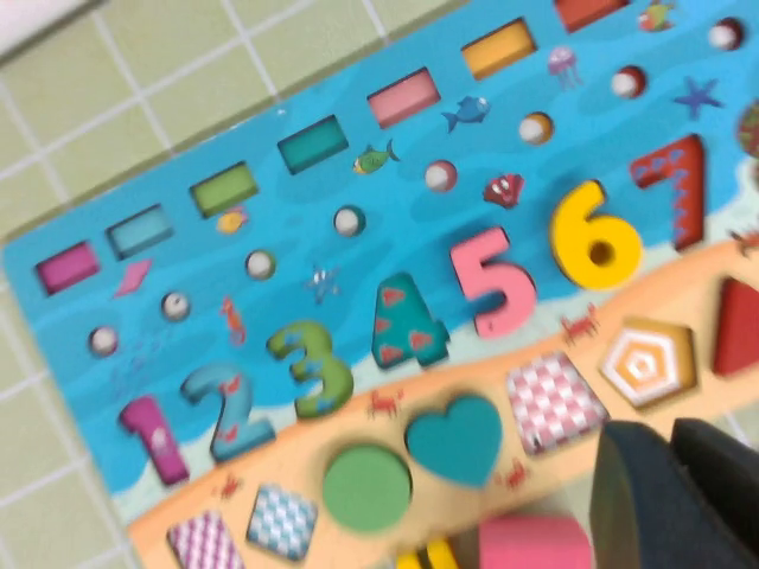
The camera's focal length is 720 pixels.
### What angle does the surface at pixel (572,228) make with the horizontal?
~4 degrees

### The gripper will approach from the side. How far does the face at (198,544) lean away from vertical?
~87 degrees

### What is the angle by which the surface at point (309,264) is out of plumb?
~88 degrees

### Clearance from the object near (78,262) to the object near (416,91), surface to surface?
~12.4 cm

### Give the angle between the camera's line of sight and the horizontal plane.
~84 degrees

